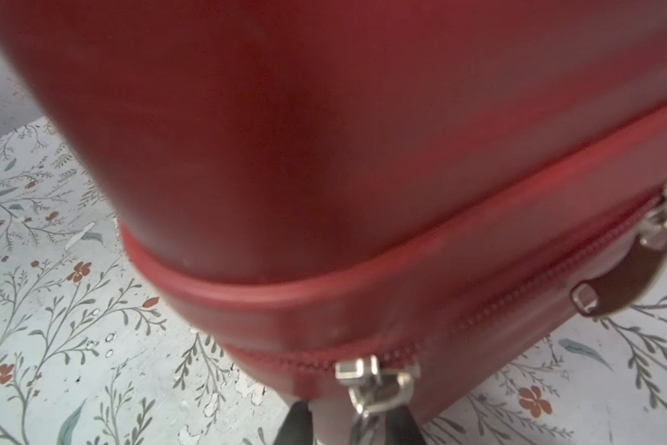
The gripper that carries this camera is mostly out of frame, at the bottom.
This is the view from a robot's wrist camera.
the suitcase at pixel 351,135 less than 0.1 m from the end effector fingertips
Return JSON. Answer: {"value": true}
